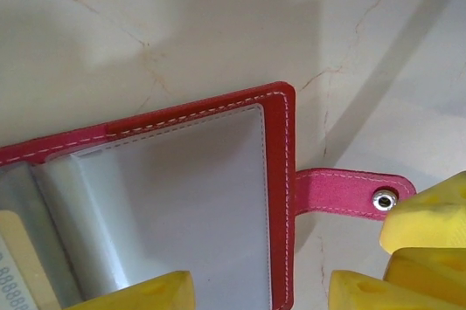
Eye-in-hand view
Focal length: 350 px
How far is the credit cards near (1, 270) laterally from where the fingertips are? 54 mm to the left.
